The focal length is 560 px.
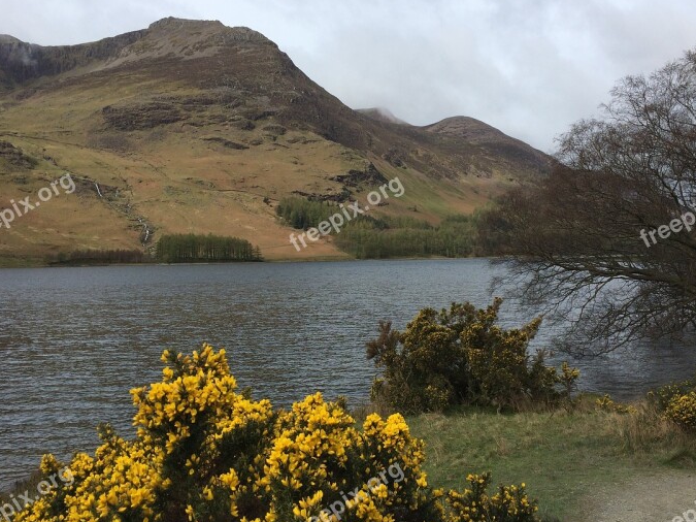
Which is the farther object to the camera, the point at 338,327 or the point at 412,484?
the point at 338,327

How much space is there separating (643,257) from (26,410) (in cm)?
2468

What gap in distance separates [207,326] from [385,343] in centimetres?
2838

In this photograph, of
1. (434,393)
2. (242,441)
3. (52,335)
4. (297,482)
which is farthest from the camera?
(52,335)

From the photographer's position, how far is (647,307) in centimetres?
2080

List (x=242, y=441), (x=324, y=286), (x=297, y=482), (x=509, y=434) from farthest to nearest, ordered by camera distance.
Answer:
(x=324, y=286), (x=509, y=434), (x=242, y=441), (x=297, y=482)

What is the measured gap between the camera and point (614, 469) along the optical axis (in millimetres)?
9683

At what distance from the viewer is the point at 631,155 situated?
723 inches

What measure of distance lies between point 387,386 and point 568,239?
8435 mm

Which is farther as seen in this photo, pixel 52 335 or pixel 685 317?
pixel 52 335

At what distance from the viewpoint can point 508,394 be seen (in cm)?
1663

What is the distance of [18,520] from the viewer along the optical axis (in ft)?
17.8

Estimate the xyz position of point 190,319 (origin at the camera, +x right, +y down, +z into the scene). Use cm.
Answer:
(-1322, 488, 4745)

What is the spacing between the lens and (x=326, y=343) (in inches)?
1367

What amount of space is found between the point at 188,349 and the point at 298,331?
339 inches

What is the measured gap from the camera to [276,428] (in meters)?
5.73

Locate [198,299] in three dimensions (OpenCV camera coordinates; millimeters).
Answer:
(-16761, 4332, 63398)

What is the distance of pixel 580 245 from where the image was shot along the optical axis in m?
19.8

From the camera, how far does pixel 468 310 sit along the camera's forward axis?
60.8ft

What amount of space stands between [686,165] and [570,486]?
1323cm

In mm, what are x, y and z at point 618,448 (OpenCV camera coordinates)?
(5217, 3614, 10581)

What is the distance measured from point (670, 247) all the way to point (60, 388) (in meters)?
26.3

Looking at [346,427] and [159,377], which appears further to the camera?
[159,377]
